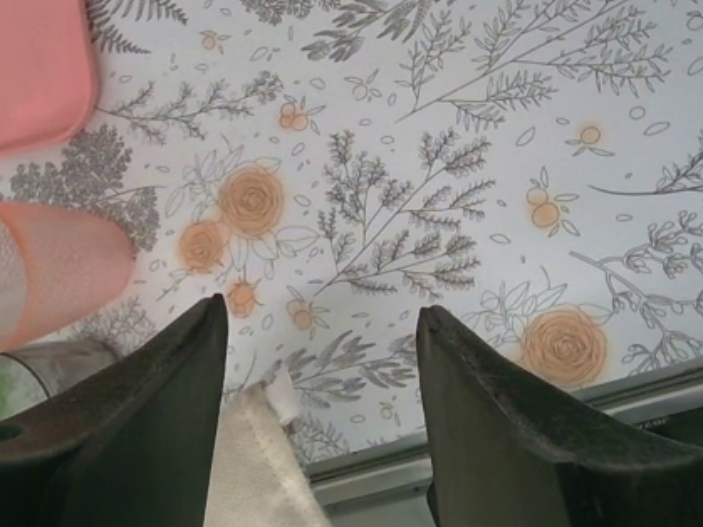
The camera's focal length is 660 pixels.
### how far the point at (391, 287) from the point at (588, 234)
[millimeters] Format: JSON
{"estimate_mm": 101}

### What's the range from the camera to the point at (334, 366)? [millimeters] Format: JSON
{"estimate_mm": 363}

### Which of these two is further from the camera: the point at (359, 385), the point at (89, 450)? Format: JSON
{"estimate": "point at (359, 385)"}

### Compared with the point at (128, 294), is the point at (576, 192) farther from the camera? Format: JSON
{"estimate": false}

### Along the viewing direction, how far away is the point at (391, 287)? [millimeters] Format: JSON
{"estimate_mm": 349}

